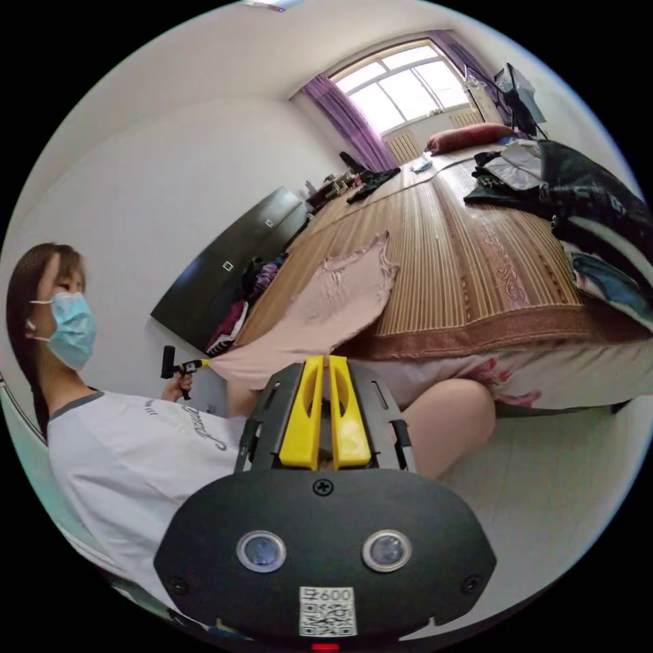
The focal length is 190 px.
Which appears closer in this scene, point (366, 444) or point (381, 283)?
point (366, 444)

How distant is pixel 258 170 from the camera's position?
2.04 metres

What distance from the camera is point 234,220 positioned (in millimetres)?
1822

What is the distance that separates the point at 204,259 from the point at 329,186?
2.07 metres

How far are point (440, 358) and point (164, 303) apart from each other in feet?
6.51

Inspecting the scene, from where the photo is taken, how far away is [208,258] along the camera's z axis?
5.323 feet

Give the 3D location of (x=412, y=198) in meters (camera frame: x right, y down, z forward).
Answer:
(0.482, -0.757, 0.827)

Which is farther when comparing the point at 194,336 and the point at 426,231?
the point at 194,336

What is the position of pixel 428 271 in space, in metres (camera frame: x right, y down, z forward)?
(0.302, -0.191, 0.494)

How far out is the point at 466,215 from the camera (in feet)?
1.52

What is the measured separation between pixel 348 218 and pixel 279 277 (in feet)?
2.24

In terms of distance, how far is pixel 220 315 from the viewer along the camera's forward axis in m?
1.67

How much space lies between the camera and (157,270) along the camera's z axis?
51.93 inches

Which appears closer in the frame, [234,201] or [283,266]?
[283,266]

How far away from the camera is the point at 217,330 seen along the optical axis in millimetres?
1422

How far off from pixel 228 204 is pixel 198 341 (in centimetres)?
161.6

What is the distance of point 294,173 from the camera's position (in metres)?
2.46

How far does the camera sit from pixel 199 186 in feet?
5.02

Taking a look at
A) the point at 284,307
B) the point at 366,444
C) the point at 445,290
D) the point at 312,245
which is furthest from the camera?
the point at 312,245

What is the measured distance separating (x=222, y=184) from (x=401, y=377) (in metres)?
2.75

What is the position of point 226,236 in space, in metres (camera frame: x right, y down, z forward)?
(-1.066, -1.081, 1.747)

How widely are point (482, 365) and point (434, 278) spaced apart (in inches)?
11.07

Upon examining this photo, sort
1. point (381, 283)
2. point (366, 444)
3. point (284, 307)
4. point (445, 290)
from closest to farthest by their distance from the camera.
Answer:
point (366, 444) < point (445, 290) < point (381, 283) < point (284, 307)
